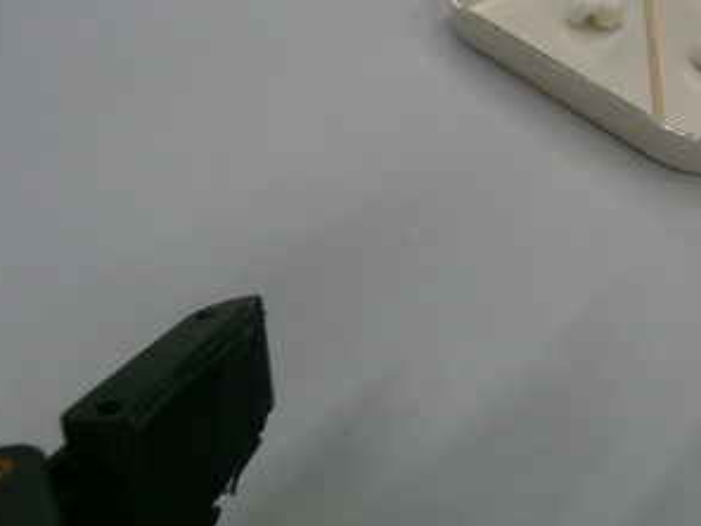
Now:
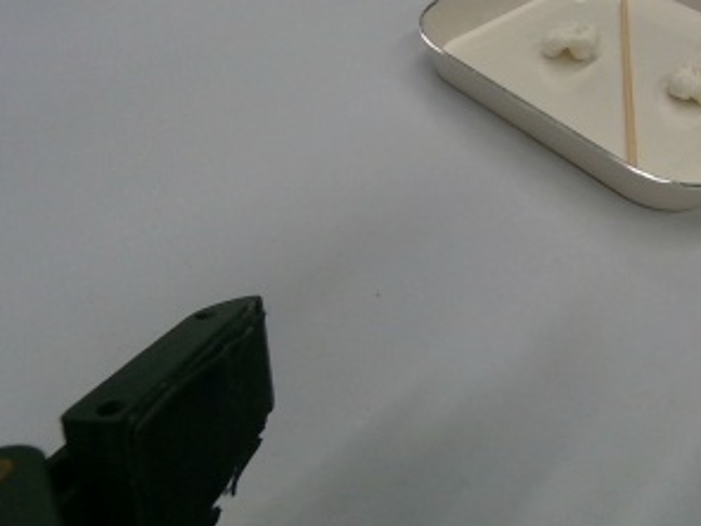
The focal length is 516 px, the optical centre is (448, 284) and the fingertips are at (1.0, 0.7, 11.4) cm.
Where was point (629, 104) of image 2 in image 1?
[655, 71]
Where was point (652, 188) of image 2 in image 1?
[682, 147]
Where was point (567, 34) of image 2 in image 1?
[592, 1]
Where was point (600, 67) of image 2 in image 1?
[624, 36]
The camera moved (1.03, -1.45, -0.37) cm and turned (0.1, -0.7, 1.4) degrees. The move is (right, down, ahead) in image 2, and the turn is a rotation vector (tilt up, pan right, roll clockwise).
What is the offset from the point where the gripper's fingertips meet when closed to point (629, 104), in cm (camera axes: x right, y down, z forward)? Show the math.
In image 1: (655, 71)
Lens distortion: small
Without the rotation = (655, 71) rotated by (-0.1, 0.7, -1.4) degrees = (657, 66)
Shift in y = 66 - 104 = -38 px
Pixels from centre = 66 - 284 = -218 px
Depth = (focal length × move down - pixels from centre × move ahead) / shift = (516 × (-1.45) - (-218) × (-0.37)) / (-38) = (-748.2 - 80.66) / (-38) = -828.86 / (-38) = 21.8 cm
Right of the camera = (x - centre x) × depth / focal length = (629 - 448) × 21.8 / 516 = 7.6 cm
Down from the camera = (y - centre y) × depth / focal length = (104 - 284) × 21.8 / 516 = -7.6 cm
Offset = (right, down, depth) - fingertips = (7.6, -7.6, 21.8) - (1.0, 0.7, 11.4) = (6.6, -8.3, 10.4) cm
Between the fingers? no
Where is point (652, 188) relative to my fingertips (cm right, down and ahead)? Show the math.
In image 1: (682, 147)
Lens distortion: small
Without the rotation = (682, 147) rotated by (-0.1, 0.7, -1.4) degrees = (686, 141)
Shift in y = 141 - 188 = -47 px
Pixels from centre = 141 - 284 = -143 px
Depth = (focal length × move down - pixels from centre × move ahead) / shift = (516 × (-1.45) - (-143) × (-0.37)) / (-47) = (-748.2 - 52.91) / (-47) = -801.11 / (-47) = 17.0 cm
Right of the camera = (x - centre x) × depth / focal length = (652 - 448) × 17.0 / 516 = 6.7 cm
Down from the camera = (y - centre y) × depth / focal length = (188 - 284) × 17.0 / 516 = -3.2 cm
Offset = (right, down, depth) - fingertips = (6.7, -3.2, 17.0) - (1.0, 0.7, 11.4) = (5.7, -3.9, 5.6) cm
Between the fingers? no
